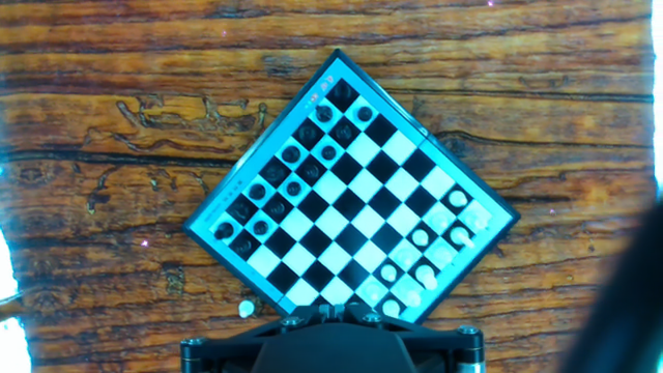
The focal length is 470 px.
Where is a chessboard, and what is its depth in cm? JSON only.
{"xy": [348, 217], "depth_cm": 41.9}
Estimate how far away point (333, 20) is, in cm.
41.7
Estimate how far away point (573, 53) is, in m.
0.418
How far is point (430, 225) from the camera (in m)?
0.418
